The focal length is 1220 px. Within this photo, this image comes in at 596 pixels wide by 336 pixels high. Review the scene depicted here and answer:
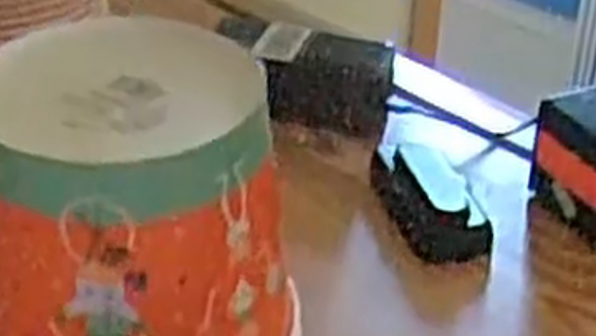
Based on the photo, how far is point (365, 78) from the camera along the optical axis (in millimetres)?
815

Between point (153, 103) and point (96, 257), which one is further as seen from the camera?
point (153, 103)

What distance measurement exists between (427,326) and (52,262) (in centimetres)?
25.0

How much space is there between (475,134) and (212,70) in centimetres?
31.0

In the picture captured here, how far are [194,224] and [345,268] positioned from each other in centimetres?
22.1

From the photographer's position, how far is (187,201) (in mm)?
502

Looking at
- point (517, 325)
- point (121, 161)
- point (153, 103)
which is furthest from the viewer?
point (517, 325)

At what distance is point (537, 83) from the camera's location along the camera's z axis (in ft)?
8.41

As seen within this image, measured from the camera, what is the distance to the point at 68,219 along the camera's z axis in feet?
1.62

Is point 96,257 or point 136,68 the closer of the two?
point 96,257

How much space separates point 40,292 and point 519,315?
292 millimetres

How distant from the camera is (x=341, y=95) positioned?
81.5cm

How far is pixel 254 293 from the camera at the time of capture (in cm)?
54.8

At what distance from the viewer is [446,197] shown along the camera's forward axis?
2.417 ft

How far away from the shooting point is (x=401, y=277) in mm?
713

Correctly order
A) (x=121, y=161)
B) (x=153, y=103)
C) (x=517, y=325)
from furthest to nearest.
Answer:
(x=517, y=325), (x=153, y=103), (x=121, y=161)

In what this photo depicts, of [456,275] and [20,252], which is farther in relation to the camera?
[456,275]

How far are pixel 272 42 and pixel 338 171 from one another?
0.362ft

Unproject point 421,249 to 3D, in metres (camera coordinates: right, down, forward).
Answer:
(0.074, 0.049, 0.726)

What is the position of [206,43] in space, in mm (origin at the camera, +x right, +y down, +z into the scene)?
(-43, -59, 579)

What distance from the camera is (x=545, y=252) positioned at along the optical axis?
0.73 meters

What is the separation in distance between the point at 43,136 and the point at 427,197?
29.5 centimetres

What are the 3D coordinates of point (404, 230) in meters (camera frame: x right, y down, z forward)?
(0.065, 0.038, 0.736)
